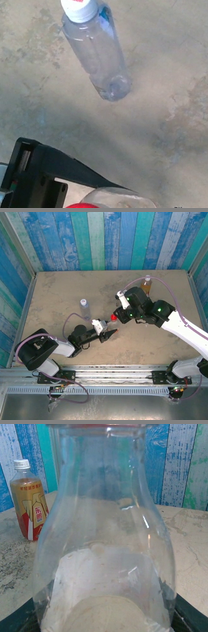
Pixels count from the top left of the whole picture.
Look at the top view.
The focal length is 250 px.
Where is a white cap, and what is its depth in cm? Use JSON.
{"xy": [79, 5], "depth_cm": 23.0}
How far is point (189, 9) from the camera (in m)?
0.422
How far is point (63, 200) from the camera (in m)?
0.240
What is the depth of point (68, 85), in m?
0.421
